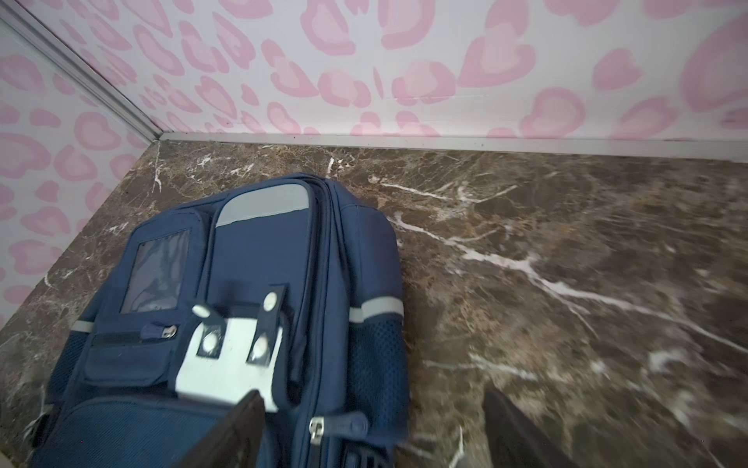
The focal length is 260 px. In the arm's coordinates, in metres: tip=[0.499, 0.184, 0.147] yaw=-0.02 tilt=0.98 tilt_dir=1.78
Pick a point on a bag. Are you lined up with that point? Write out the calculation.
Bag: pixel (250, 293)
Spot straight below the gripper: (411, 381)
Gap right in the picture: about -0.142 m
Gap up in the picture: about 0.066 m
Picture right, in the arm's axes = (cos(yaw), sin(yaw)) = (cos(-0.02), sin(-0.02)) = (1.000, -0.020)
Picture up, in the arm's axes = (-sin(yaw), cos(yaw)) = (0.020, 1.000)
Move = gap right * picture right + gap up * picture up = -0.142 * (1.000, -0.020) + 0.066 * (0.020, 1.000) = (-0.141, 0.069) m
Target = tip + move = (0.499, 0.184) + (-0.141, 0.069) = (0.358, 0.253) m
Length of the move = sqrt((-0.141)^2 + 0.069^2) = 0.157 m
Lined up (within 0.02 m)? 0.157 >= 0.02, so no
